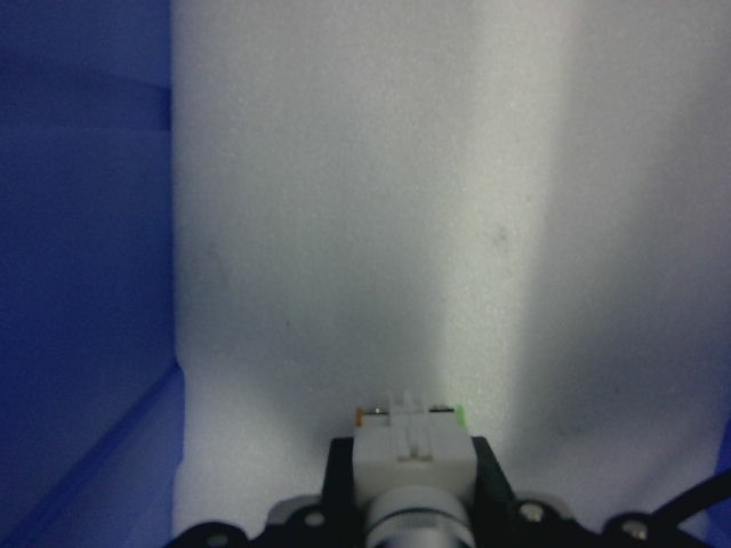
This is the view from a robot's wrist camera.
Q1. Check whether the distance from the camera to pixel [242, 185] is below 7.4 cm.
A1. No.

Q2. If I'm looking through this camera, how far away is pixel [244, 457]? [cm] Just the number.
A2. 19.0

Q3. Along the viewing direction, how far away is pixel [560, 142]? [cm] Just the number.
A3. 16.6

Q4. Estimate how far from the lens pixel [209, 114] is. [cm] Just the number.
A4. 16.4

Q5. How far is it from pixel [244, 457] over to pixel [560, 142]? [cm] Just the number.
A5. 15.2

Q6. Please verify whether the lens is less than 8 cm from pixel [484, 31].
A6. No.

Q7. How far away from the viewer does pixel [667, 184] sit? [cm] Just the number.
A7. 16.5

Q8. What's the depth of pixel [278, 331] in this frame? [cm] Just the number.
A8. 17.9

